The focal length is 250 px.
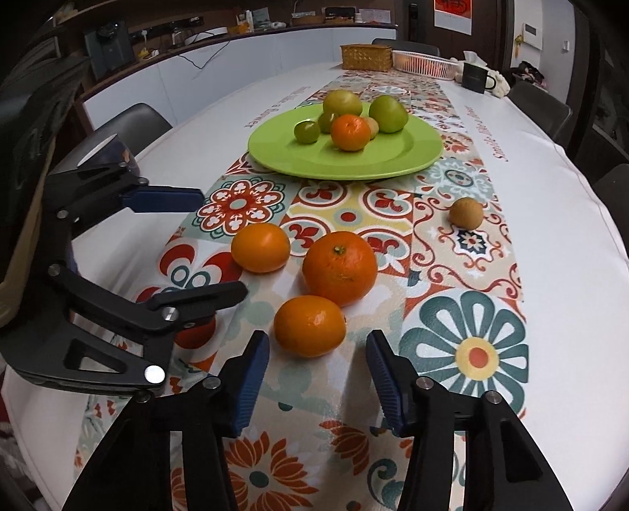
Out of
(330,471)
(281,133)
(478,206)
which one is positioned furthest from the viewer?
(281,133)

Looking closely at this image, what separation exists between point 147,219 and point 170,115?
1006 mm

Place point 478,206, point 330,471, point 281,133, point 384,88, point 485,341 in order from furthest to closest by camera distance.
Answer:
point 384,88, point 281,133, point 478,206, point 485,341, point 330,471

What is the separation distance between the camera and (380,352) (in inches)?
3.71

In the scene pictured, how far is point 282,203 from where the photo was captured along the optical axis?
0.206 metres

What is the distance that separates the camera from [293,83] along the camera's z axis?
54.5 cm

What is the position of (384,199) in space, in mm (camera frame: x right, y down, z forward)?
(58, -47, 196)

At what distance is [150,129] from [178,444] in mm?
608

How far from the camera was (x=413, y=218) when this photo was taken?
181 mm

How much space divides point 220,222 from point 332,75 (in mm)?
644

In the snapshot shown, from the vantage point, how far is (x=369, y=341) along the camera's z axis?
11.0 centimetres

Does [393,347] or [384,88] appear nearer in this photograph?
[393,347]

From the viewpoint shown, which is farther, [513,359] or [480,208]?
[480,208]

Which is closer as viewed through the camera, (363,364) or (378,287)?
(363,364)

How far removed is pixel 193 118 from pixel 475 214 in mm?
582

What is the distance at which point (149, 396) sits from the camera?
0.062 metres

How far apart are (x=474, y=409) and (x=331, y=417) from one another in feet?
0.230

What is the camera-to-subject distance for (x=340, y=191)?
208mm

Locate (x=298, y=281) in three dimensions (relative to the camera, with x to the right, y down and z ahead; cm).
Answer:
(-1.0, 1.6, 15.5)

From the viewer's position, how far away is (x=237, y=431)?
0.058 metres

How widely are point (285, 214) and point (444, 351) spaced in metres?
0.153

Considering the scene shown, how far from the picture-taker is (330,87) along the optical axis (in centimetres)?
47.4

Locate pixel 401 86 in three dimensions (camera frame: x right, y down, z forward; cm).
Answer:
(21.4, -42.6, 47.9)
